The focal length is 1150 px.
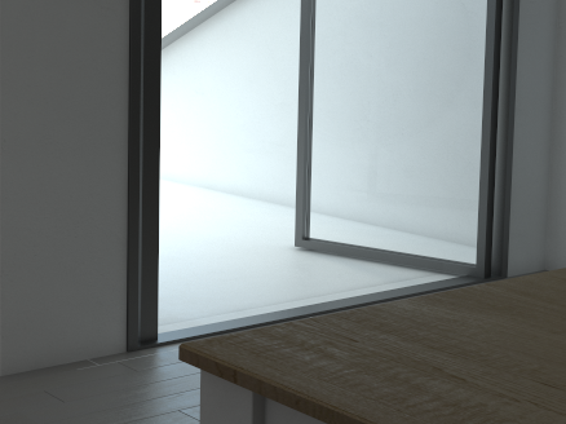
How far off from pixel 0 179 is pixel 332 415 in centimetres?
262

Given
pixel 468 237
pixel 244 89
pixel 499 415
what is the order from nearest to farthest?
pixel 499 415
pixel 244 89
pixel 468 237

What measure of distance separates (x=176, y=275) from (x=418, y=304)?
3643 mm

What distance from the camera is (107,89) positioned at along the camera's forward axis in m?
4.02

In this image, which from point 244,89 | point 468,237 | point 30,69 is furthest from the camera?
point 468,237

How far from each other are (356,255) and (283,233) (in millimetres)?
722

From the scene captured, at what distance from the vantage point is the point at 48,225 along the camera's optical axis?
3.94 m

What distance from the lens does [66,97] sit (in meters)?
3.90

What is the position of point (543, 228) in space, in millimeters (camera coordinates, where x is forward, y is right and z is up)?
(5833, 1263, -72)

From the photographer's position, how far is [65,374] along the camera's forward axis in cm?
396

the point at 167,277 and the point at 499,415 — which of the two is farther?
the point at 167,277

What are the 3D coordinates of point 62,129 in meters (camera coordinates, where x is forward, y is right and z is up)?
(3.91, -0.76, 0.28)

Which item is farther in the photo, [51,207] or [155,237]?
[155,237]

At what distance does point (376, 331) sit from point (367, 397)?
294 millimetres

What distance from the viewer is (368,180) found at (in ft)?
87.9

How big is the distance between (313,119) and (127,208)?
2281 cm

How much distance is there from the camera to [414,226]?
87.6ft

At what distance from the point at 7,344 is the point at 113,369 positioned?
387 mm

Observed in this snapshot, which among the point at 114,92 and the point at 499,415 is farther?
the point at 114,92

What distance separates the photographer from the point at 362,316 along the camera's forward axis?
180 centimetres

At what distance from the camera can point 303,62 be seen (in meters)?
5.98

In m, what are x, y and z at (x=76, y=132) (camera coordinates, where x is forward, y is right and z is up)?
(3.95, -0.72, 0.28)

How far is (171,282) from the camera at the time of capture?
5.32m
